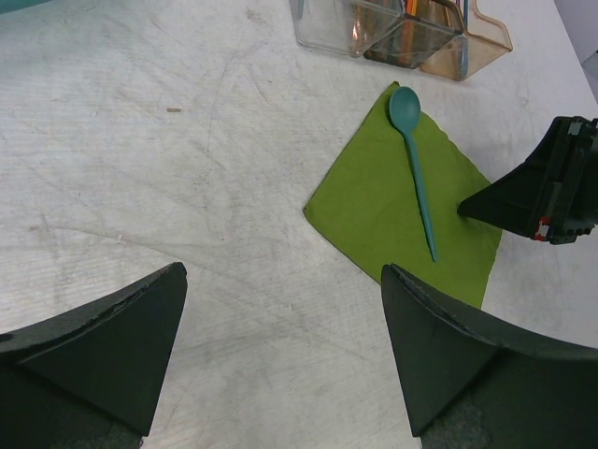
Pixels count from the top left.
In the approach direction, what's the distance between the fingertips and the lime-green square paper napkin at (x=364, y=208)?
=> ~5.6 inches
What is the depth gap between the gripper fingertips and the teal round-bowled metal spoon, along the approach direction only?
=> ~10.1 inches
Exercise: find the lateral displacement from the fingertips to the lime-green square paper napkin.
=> 2.5 inches to the right
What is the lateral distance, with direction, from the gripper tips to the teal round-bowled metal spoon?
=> 4.4 inches to the right
